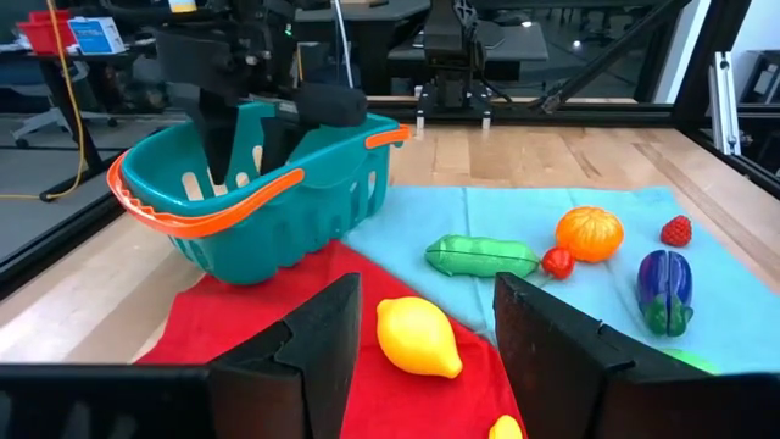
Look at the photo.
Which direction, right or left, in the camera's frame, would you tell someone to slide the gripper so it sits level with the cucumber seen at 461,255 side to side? Right.
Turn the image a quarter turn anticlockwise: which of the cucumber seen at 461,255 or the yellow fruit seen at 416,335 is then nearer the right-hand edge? The yellow fruit.
